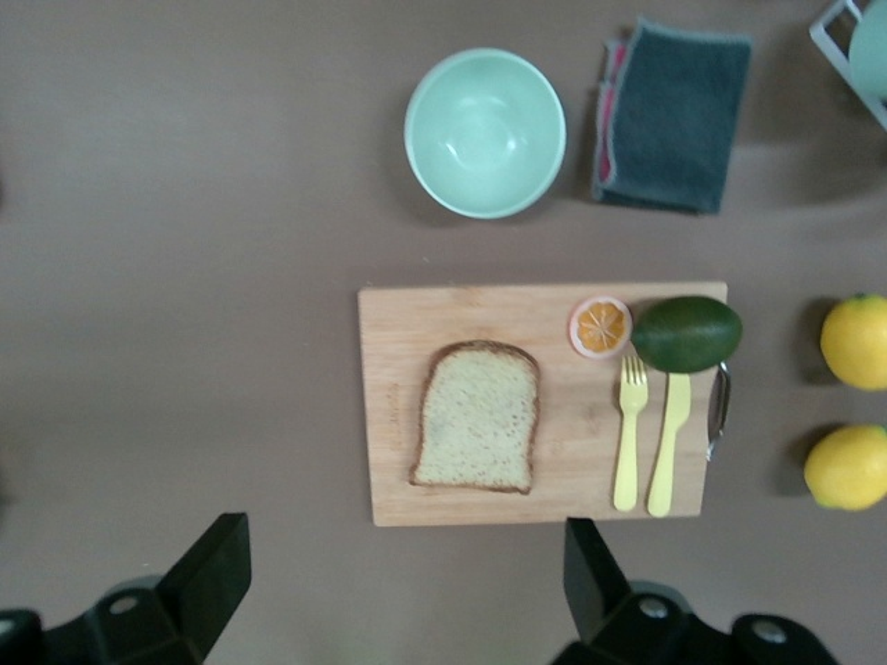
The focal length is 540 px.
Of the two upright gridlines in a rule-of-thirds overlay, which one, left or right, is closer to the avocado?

right

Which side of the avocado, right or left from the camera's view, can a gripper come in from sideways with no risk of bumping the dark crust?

right

